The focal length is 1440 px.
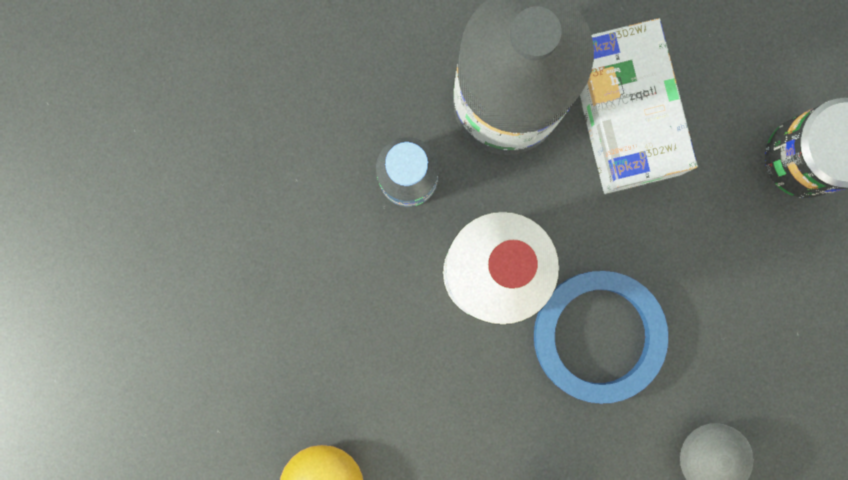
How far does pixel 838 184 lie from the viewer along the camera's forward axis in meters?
1.056

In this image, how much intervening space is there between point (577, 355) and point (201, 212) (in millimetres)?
327

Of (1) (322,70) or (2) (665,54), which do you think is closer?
(2) (665,54)

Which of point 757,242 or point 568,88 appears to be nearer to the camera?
point 568,88

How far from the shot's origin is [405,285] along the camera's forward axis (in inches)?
46.14

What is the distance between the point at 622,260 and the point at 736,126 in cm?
14.4

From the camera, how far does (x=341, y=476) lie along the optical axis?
111.1cm

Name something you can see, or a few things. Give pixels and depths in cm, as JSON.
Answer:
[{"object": "bottle", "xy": [501, 268], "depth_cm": 87.1}]

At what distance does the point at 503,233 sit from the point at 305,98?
11.57 inches

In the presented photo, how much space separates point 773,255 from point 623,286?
0.427ft

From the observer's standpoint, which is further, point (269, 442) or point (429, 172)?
point (269, 442)

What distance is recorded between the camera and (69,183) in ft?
3.856

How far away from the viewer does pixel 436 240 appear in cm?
117.3

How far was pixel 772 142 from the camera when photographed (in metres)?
1.152

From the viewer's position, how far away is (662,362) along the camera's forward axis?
1146 mm

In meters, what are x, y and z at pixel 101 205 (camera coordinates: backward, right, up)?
(-1.175, -0.263, 0.028)

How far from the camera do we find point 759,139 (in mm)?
1177

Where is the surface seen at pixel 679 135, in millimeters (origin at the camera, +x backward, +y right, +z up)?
(-1098, 194, 80)
